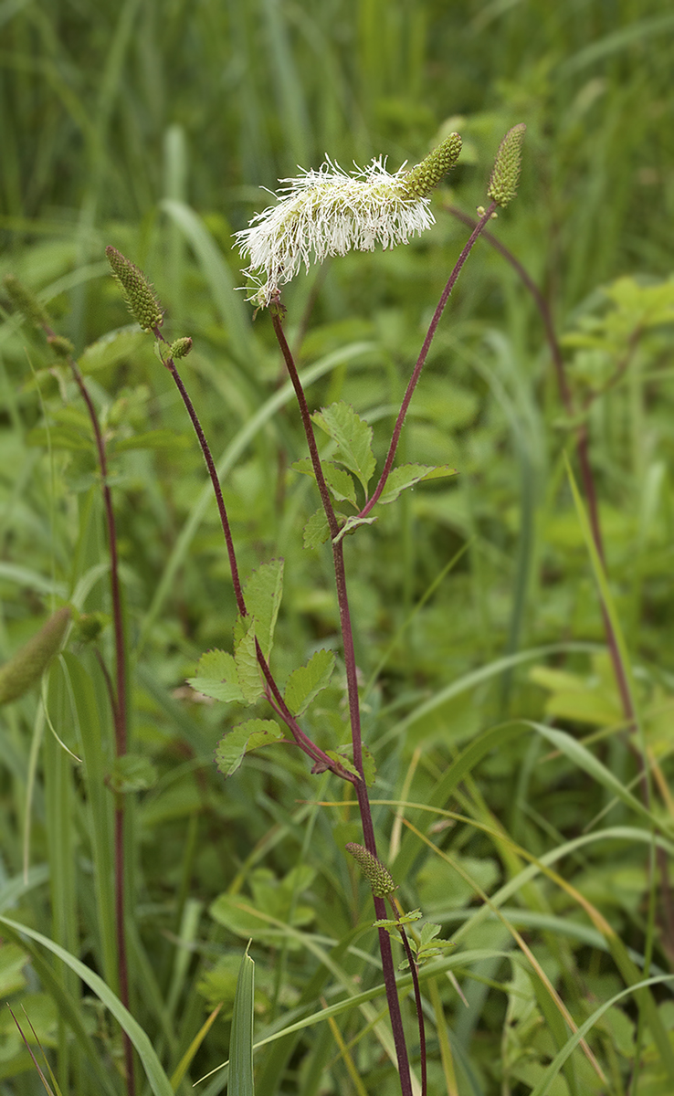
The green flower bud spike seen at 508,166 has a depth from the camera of 38.4 centimetres.
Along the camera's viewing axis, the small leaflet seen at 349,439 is 40.7 centimetres out.
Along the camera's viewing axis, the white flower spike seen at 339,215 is 37.0 centimetres out.
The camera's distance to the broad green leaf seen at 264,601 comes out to 41.0 centimetres.
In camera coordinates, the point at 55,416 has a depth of 53.0 centimetres.
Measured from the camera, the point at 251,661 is 39.6 centimetres away.
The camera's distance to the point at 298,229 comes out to 37.0 centimetres.
